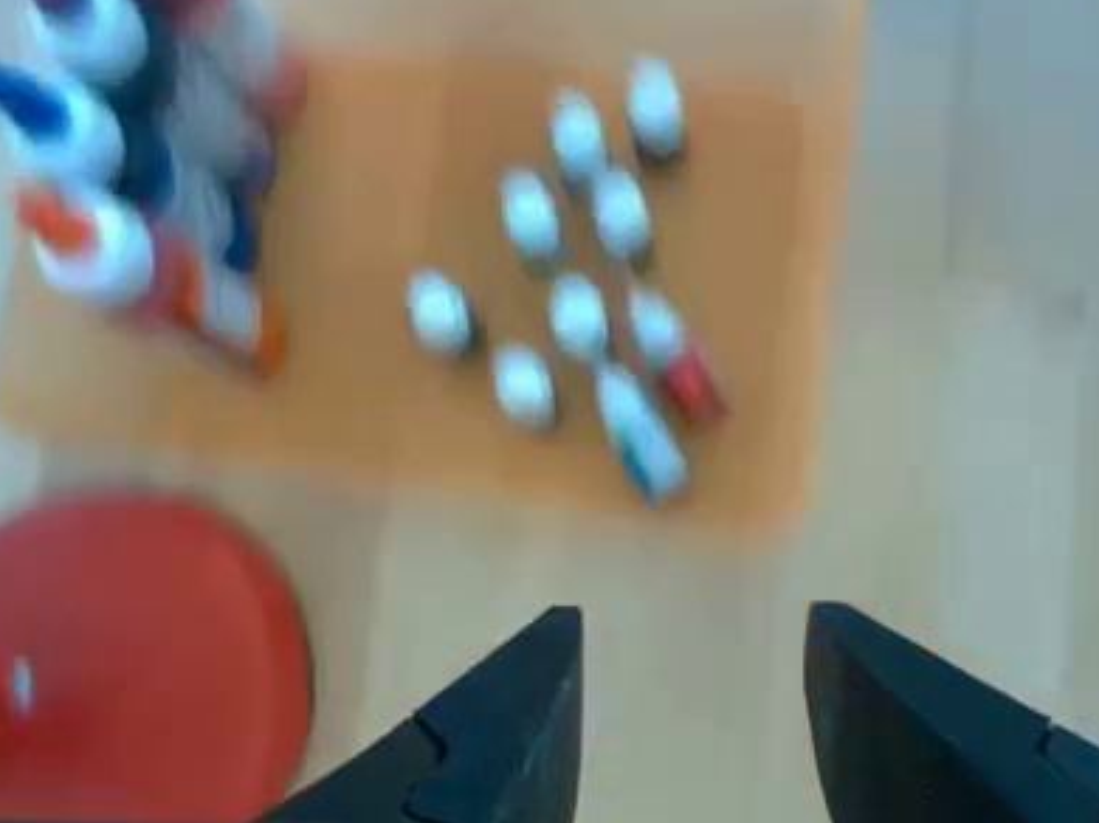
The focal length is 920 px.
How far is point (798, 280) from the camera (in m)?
0.322
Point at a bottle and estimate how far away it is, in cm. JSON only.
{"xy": [116, 263], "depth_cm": 24.9}
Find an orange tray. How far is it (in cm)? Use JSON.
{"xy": [443, 52], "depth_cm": 34.7}
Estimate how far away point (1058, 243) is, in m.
0.314
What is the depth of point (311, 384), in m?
0.333
